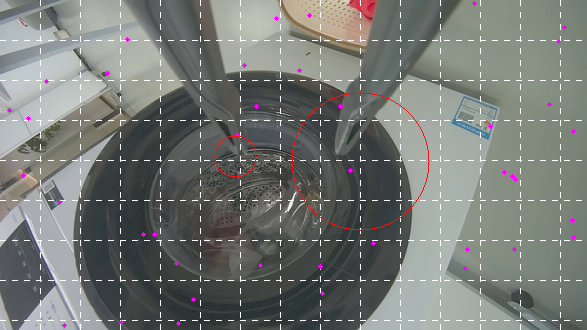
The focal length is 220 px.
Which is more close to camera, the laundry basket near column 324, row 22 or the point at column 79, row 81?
The laundry basket near column 324, row 22 is nearer.
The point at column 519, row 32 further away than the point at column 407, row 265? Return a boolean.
True
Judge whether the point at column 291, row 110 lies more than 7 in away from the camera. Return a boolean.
True
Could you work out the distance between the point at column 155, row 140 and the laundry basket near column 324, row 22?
Just about 16.8 in.
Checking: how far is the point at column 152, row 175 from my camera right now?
Depth: 13.9 in.
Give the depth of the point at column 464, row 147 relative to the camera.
14.8 in or so.
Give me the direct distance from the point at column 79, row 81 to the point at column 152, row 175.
Around 128.9 in, point to point.
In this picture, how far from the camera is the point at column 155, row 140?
I'd say 15.1 in.
